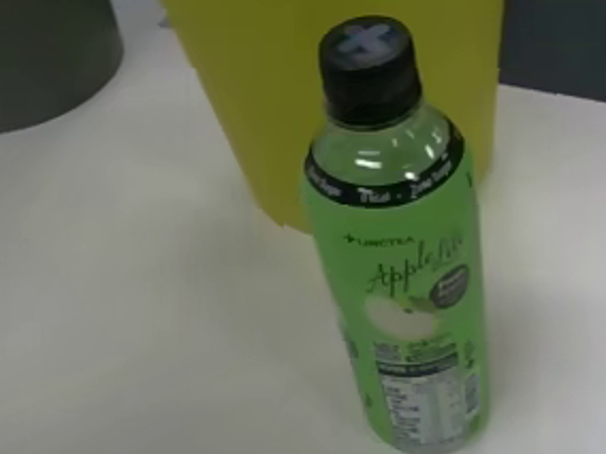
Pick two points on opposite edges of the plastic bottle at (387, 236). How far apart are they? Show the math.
Real size ≈ 5.7 cm
Edge pixels: (318, 246), (477, 224)
Size in the image = √((477 − 318)² + (246 − 224)²) = 161 px
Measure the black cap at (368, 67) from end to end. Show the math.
Real size ≈ 3.4 cm
Edge pixels: (360, 18), (378, 123)
Size in the image = √((378 − 360)² + (123 − 18)²) = 107 px
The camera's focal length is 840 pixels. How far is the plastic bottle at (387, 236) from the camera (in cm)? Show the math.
Depth = focal length × real size / size in the image = 840 × 5.7 / 161 = 29.7 cm
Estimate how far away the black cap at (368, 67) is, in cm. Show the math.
Depth = focal length × real size / size in the image = 840 × 3.4 / 107 = 26.7 cm
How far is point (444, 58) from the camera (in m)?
0.406
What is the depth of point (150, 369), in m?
0.462
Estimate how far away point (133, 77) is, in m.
0.641
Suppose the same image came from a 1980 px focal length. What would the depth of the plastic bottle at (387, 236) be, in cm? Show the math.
Depth = focal length × real size / size in the image = 1980 × 5.7 / 161 = 70.1 cm
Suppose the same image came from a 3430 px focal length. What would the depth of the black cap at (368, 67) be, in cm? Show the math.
Depth = focal length × real size / size in the image = 3430 × 3.4 / 107 = 109.0 cm
